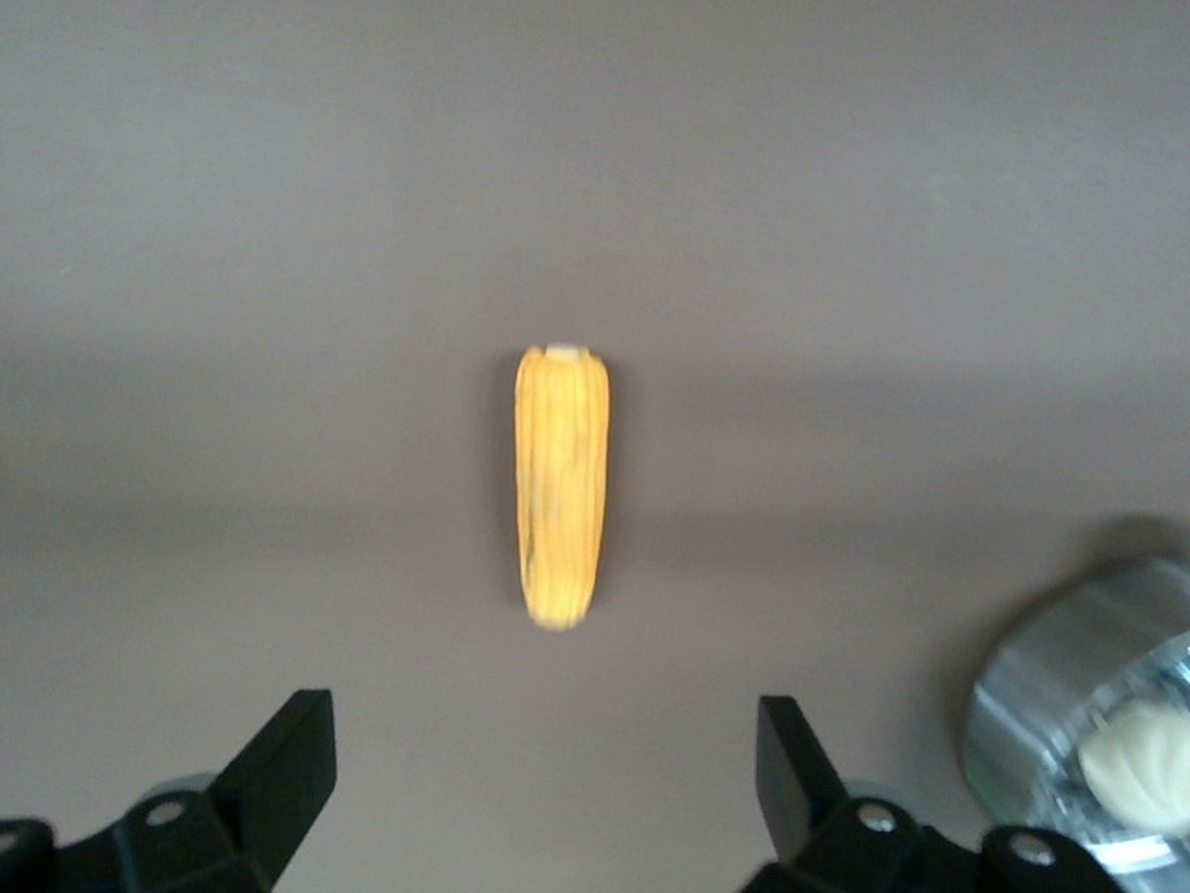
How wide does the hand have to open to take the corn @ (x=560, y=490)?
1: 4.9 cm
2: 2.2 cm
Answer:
1
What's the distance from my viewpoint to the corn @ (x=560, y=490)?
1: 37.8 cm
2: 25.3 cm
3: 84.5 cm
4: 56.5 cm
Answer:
1
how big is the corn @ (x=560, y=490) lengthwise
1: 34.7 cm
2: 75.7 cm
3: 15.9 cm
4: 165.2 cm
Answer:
3
